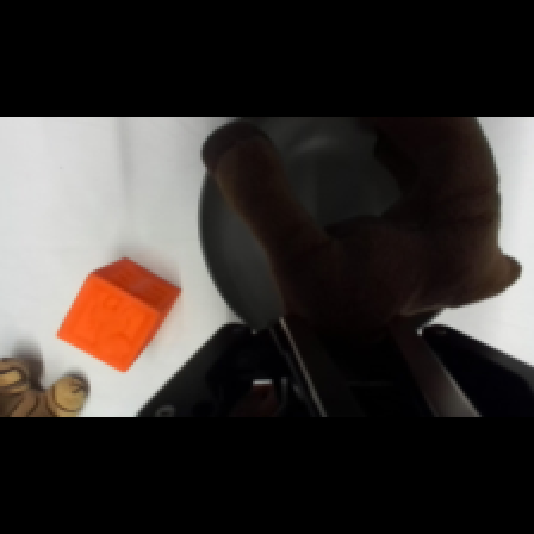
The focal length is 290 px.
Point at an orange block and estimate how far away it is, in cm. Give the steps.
Pixel: (120, 306)
Endpoints: (82, 292), (155, 332)
Size in the image = √((155 − 82)² + (332 − 292)²) = 83 px
Real size ≈ 5.5 cm
Distance = focal length × real size ÷ size in the image = 290 × 5.5 ÷ 83 = 19.2 cm
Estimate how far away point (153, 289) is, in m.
0.220
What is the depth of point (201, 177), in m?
0.228
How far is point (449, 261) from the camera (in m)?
0.114
